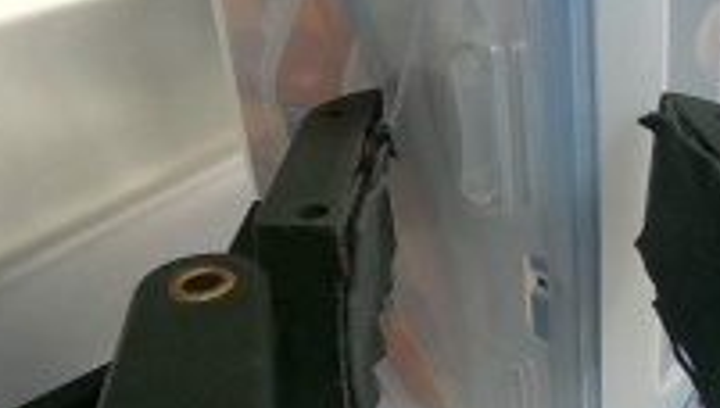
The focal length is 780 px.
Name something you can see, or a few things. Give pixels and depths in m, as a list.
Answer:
- side latch (488,87): 0.093 m

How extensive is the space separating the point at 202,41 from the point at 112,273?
64mm

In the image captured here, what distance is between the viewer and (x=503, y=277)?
0.345 feet

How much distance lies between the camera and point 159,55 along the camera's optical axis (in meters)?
0.20

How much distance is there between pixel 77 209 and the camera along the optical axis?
0.550 ft

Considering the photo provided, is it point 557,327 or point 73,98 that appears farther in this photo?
point 73,98

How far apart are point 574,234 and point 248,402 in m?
0.05

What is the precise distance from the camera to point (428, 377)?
0.481 feet

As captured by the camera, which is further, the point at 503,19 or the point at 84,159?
the point at 84,159

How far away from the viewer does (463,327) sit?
121mm

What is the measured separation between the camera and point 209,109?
0.640 feet

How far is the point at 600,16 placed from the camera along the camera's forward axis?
0.299 ft

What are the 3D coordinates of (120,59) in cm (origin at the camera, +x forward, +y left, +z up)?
(19.1, 5.7, 3.5)

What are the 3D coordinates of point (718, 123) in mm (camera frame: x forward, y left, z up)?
(93, -45, 10)

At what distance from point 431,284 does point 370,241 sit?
0.04m

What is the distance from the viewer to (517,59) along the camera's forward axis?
0.09m

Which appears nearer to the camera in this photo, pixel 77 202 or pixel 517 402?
pixel 517 402

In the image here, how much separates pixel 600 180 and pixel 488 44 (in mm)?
23
